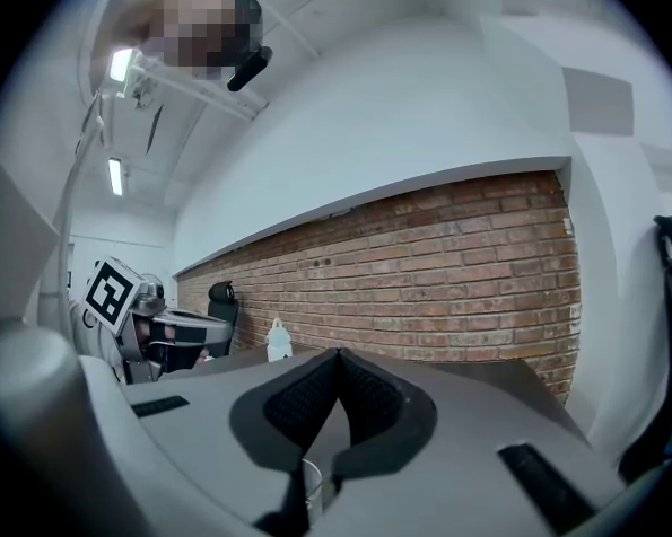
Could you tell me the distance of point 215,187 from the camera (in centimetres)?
155.0

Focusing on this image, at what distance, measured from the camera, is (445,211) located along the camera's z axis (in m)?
0.553

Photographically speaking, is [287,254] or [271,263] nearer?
[287,254]

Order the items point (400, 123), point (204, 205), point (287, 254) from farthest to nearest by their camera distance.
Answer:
point (204, 205), point (287, 254), point (400, 123)

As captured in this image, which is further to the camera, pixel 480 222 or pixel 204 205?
pixel 204 205

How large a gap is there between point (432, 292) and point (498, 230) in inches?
13.11

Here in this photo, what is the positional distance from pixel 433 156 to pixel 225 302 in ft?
4.893

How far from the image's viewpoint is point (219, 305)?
1188 millimetres

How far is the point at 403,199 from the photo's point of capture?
64.4 cm

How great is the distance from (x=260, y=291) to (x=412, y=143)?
3.923 feet

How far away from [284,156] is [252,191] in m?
0.337

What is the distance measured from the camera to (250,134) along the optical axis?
1236 mm

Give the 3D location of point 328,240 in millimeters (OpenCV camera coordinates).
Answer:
(-40, -138, 843)

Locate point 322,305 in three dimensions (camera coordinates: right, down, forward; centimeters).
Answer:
(-6.8, 18.2, 83.8)

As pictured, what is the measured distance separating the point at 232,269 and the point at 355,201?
1285mm

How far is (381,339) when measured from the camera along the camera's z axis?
66.4cm

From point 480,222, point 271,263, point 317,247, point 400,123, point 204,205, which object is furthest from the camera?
point 204,205

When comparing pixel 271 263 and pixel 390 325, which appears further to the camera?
pixel 271 263

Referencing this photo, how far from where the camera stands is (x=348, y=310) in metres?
0.757

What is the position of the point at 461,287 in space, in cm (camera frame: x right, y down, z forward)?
(43.9, 6.8, 51.4)

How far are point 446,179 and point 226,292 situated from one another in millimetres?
1429

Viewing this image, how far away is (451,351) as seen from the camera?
1.679 feet

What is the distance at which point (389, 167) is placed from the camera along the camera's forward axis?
0.548 meters
